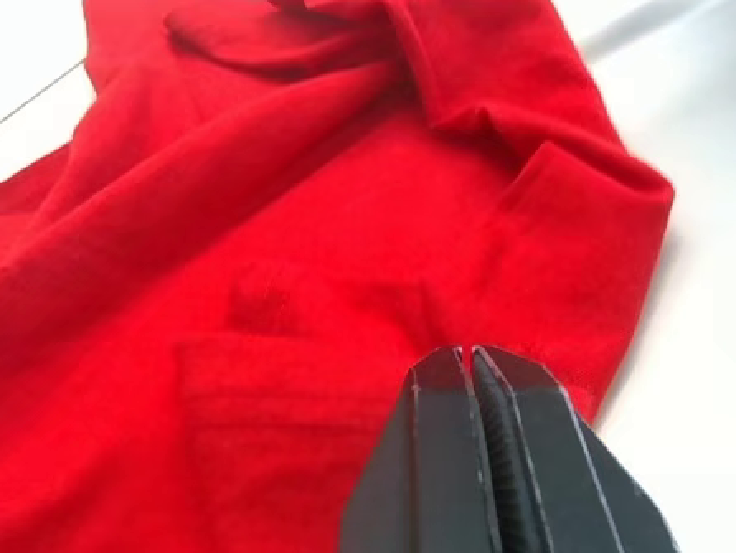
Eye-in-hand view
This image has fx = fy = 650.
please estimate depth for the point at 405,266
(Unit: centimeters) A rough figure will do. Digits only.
14
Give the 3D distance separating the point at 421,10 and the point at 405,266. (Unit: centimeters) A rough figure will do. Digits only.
9
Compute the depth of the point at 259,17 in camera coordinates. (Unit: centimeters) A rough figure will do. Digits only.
23
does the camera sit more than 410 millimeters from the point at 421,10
no
